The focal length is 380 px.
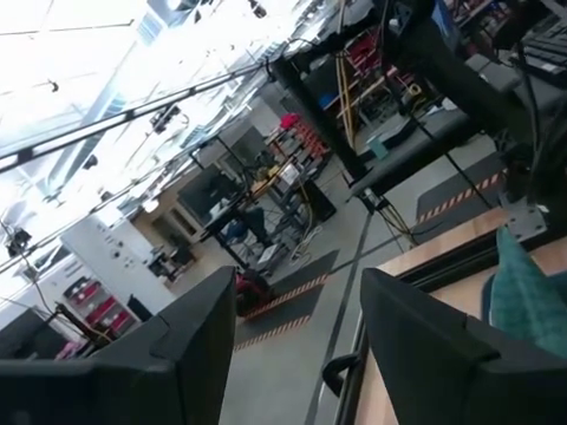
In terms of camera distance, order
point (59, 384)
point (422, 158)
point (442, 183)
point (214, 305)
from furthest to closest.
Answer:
point (442, 183) → point (422, 158) → point (214, 305) → point (59, 384)

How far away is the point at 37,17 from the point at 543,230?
13.551 ft

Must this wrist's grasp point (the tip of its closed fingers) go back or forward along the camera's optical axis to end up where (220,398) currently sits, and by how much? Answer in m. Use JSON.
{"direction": "back", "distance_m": 0.024}

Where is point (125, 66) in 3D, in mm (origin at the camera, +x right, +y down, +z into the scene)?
(-1760, -1626, 4175)

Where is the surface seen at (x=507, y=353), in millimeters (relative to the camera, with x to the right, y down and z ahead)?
(35, 22, 62)

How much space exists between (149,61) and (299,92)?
3.870 meters

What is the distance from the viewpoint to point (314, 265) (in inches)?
143.72

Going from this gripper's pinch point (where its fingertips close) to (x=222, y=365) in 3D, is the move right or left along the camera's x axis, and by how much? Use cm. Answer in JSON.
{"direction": "left", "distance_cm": 1.9}

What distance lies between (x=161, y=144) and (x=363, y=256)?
3157 millimetres

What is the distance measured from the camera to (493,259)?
0.625 meters

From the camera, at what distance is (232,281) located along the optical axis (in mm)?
97

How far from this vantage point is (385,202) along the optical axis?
1.070 meters

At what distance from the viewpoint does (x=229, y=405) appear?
2.650 metres

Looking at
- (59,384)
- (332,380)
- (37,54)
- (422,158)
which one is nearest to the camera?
(59,384)

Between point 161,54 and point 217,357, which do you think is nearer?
point 217,357

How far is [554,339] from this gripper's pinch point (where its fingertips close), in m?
0.240

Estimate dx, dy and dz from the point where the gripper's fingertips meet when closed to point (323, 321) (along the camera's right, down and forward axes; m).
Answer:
(0.268, 0.743, 2.571)

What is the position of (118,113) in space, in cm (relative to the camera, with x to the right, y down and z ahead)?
(-189.5, -113.3, 429.9)

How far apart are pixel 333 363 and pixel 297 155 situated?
168.59 inches

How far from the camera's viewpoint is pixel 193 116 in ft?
16.373

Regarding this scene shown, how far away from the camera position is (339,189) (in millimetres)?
4714

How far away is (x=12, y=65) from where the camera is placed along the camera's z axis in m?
3.387

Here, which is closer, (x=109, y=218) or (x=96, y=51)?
(x=96, y=51)

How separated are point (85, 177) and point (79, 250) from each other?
3.119 ft

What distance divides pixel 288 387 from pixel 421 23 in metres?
2.235

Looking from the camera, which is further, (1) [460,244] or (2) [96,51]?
(2) [96,51]

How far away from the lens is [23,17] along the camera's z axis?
10.449 ft
